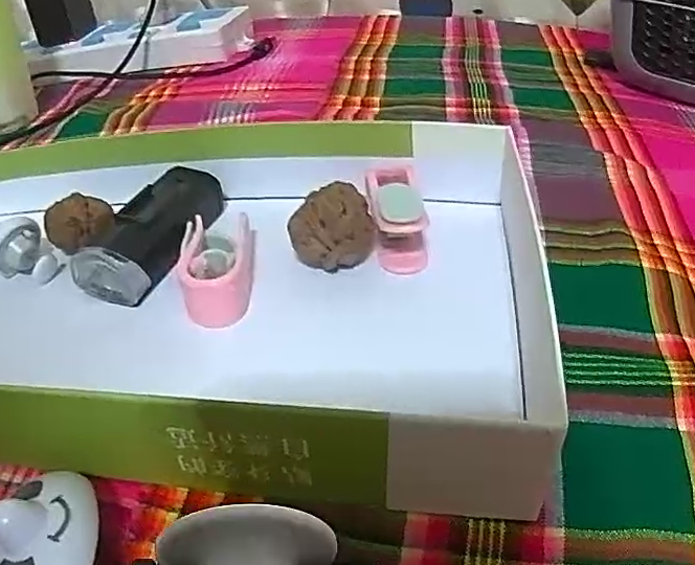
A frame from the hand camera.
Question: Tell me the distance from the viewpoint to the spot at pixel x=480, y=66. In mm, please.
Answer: around 408 millimetres

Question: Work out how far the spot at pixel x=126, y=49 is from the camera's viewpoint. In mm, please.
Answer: around 445 millimetres

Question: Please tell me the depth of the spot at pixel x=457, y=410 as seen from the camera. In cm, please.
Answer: around 17.4 centimetres

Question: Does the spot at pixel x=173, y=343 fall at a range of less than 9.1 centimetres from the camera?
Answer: no

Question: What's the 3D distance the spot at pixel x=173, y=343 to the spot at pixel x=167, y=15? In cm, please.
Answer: around 38.7 centimetres

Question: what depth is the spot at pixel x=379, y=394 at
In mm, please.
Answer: around 181 millimetres

